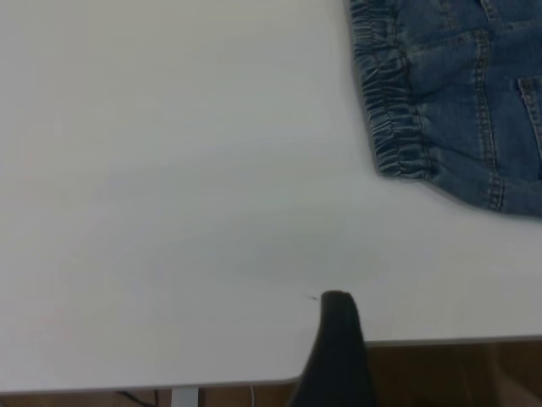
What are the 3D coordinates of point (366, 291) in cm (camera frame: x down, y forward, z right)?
(6.1, 39.0, 6.7)

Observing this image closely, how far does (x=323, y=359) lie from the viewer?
96 millimetres

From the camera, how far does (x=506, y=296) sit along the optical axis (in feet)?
1.24

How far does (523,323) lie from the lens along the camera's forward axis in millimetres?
367

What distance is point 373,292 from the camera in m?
0.39

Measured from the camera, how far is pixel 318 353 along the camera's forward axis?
0.325ft

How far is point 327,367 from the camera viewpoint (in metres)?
0.09

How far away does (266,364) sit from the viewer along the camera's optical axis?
0.36 metres

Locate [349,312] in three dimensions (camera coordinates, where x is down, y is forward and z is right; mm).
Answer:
(23, 115, 16)

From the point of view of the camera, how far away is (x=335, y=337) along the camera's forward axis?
0.10 metres

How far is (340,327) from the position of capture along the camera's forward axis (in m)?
0.11
